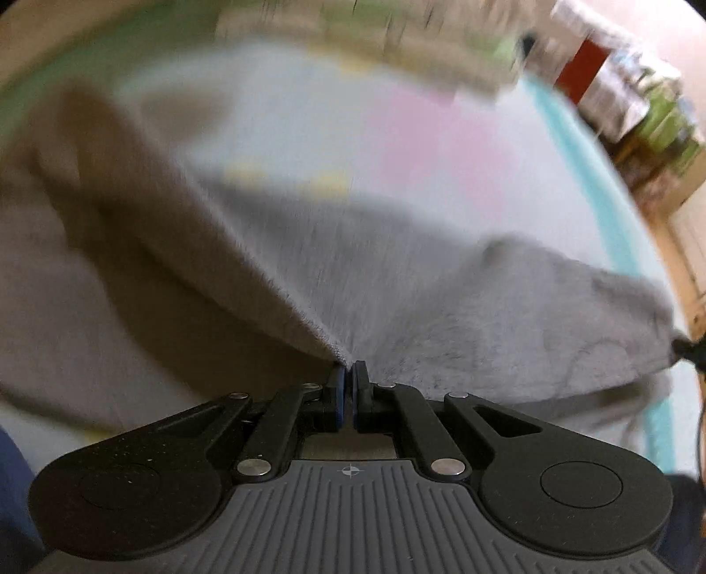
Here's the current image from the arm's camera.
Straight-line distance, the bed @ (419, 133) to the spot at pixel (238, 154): 23.0 cm.
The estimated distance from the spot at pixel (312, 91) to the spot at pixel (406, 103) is 13.8 cm.
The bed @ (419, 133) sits 37.6 cm from the camera.
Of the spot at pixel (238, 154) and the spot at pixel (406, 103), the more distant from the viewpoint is the spot at pixel (406, 103).
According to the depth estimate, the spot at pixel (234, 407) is 8.5 cm from the camera.
